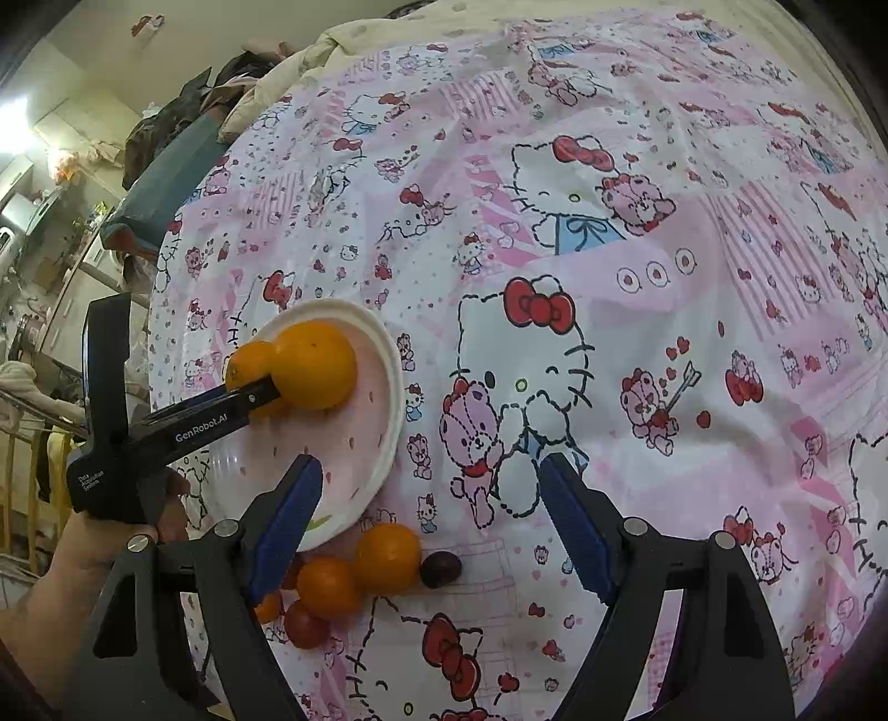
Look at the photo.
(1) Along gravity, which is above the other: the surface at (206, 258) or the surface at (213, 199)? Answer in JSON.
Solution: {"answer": "surface at (213, 199)"}
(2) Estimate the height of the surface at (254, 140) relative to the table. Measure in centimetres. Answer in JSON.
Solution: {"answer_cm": 8.2}
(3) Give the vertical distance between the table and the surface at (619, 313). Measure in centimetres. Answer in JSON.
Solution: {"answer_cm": 0.0}
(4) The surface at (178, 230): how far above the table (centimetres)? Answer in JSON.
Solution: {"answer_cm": 10.1}
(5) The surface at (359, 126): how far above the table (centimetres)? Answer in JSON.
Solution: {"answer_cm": 2.1}
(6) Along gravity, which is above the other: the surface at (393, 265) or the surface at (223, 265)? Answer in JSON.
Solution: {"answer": "surface at (223, 265)"}
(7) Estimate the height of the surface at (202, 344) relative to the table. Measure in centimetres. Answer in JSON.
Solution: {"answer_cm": 3.0}
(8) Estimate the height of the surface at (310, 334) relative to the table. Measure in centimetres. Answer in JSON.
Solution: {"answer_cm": 3.8}
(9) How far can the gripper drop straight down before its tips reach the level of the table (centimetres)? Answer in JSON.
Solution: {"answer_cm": 6.2}
